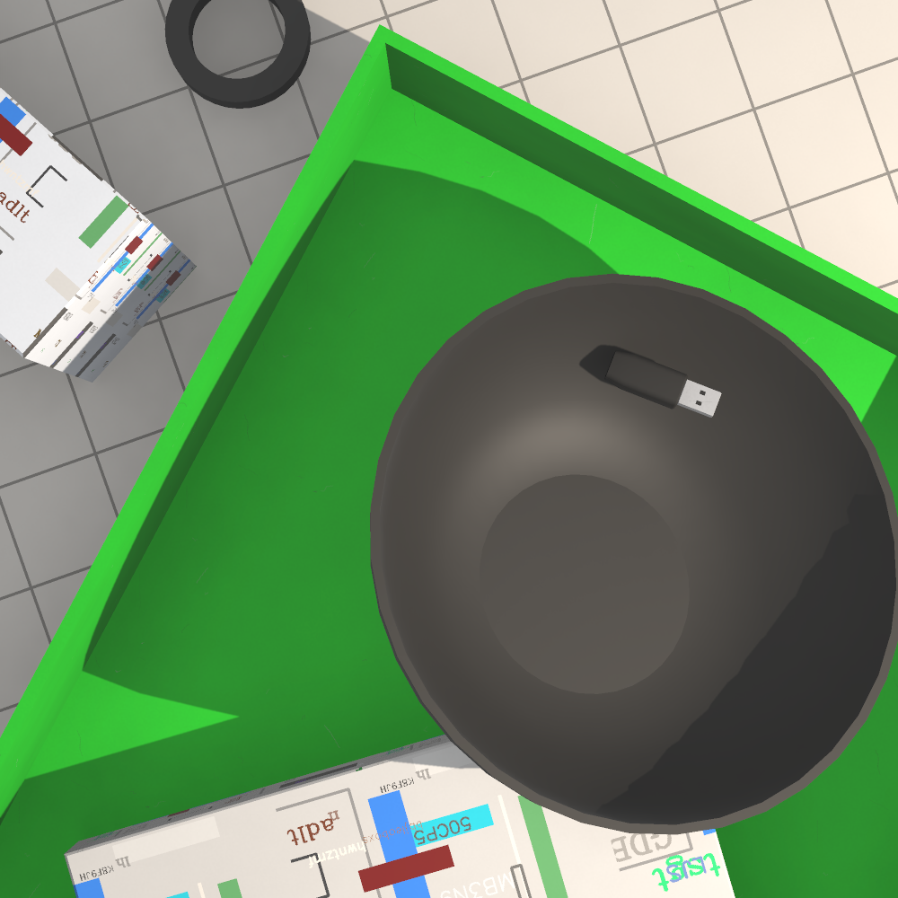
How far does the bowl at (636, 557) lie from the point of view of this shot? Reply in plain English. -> 115.0 centimetres, roughly.
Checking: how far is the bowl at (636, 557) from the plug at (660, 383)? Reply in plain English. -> Roughly 5.9 centimetres.
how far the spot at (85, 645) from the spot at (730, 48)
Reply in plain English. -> Approximately 29.4 centimetres.
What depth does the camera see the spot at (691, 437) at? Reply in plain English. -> Close to 115.6 centimetres.
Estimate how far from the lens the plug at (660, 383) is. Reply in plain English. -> Around 113.0 centimetres.
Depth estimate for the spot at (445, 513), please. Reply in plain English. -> It's roughly 112.7 centimetres from the lens.
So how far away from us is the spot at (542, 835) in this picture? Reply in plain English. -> Roughly 114.5 centimetres.
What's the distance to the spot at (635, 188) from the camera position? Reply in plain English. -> Roughly 111.2 centimetres from the viewpoint.
